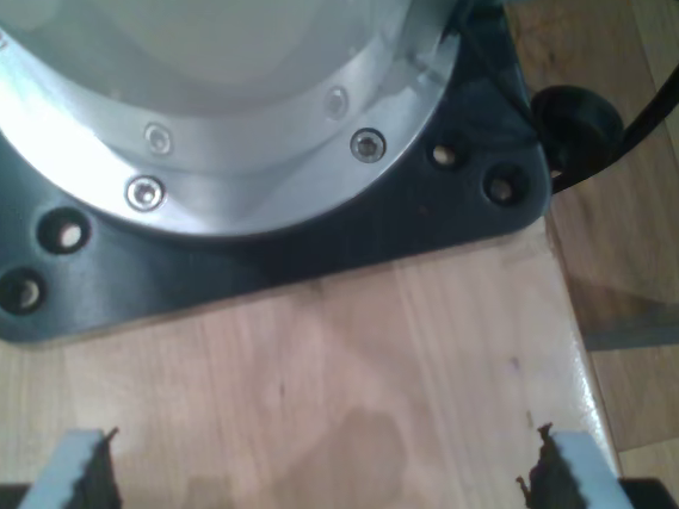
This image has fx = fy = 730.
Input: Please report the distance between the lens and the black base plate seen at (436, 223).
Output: Somewhere near 189 millimetres.
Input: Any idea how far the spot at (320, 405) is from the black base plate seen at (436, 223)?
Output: About 55 millimetres apart.
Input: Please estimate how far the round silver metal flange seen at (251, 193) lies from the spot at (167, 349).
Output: I get 45 millimetres.
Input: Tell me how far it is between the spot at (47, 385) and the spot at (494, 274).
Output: Somewhere around 116 millimetres.
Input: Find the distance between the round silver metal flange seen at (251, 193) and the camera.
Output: Roughly 174 millimetres.
